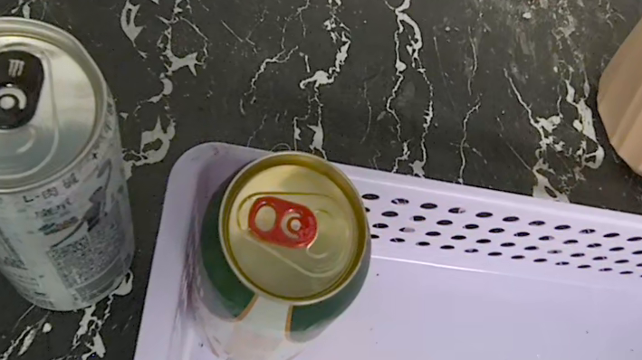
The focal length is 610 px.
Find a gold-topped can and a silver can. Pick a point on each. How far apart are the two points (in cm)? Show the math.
Gold-topped can: pixel (279, 258), depth ≈ 21.5 cm
Silver can: pixel (7, 118), depth ≈ 17.7 cm
Difference across the image ≈ 8.5 cm
Depth difference = 21.5 - 17.7 = 3.8 cm
Straight-line distance = sqrt(difference across the image^2 + depth difference^2) = sqrt(8.5^2 + 3.8^2) = 9.3 cm
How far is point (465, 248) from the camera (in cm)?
33.8
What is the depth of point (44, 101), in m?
0.183
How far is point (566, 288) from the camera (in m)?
0.375
